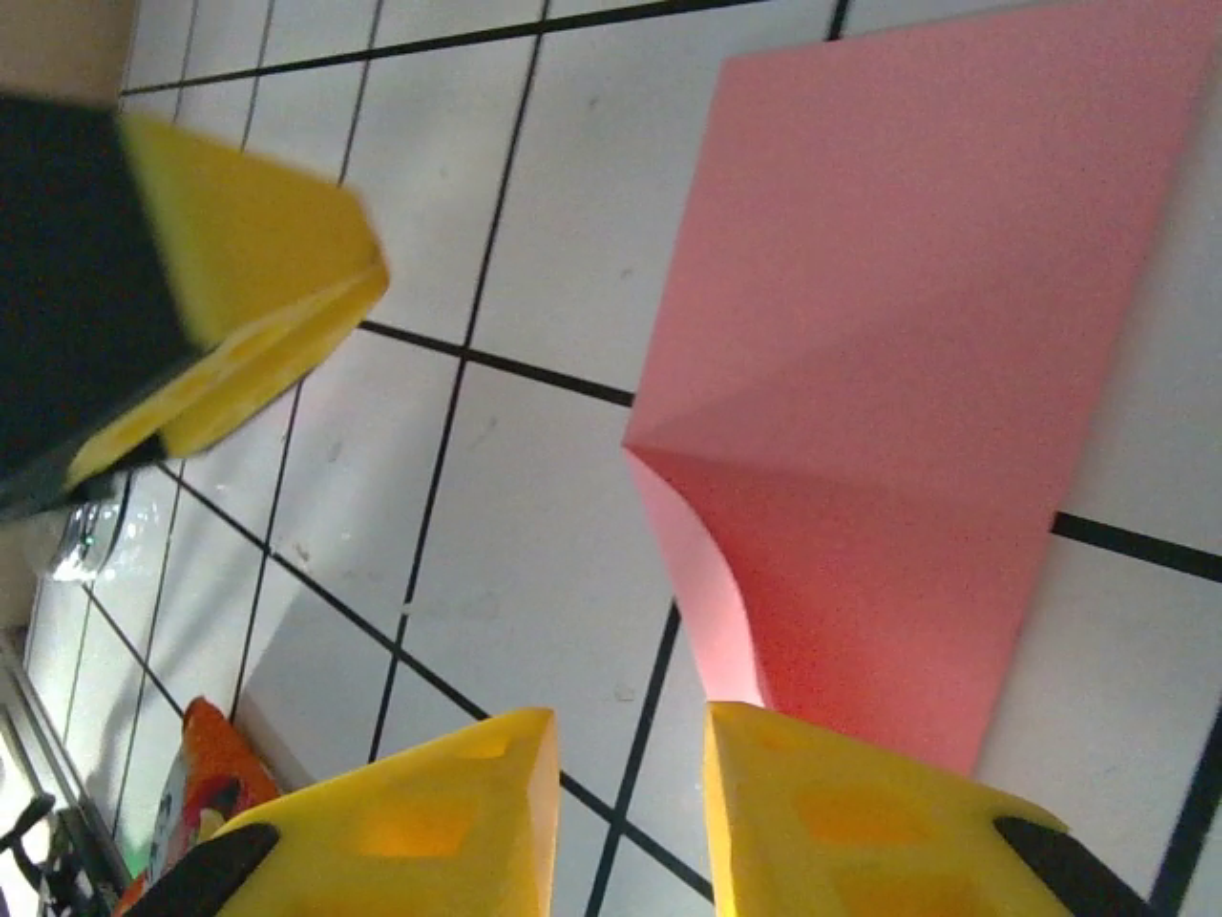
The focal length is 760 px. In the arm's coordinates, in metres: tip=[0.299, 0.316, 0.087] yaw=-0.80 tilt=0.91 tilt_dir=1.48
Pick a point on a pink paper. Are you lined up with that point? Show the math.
Pink paper: at (927, 205)
Where the gripper would land if lowered straight down: (864, 687)
Error right in the picture: about 0.022 m
Error up in the picture: about 0.093 m
Picture right, in the arm's axes = (cos(yaw), sin(yaw)) = (cos(-0.80), sin(-0.80)) = (0.697, -0.717)
Picture up, in the arm's axes = (-sin(yaw), cos(yaw)) = (0.717, 0.697)
Move = error right * picture right + error up * picture up = 0.022 * (0.697, -0.717) + 0.093 * (0.717, 0.697) = (0.082, 0.049) m
Target = tip + move = (0.299, 0.316) + (0.082, 0.049) = (0.381, 0.365) m
Distance to move = sqrt(0.082^2 + 0.049^2) = 0.096 m
Lined up (within 0.02 m)? 0.096 >= 0.02, so no
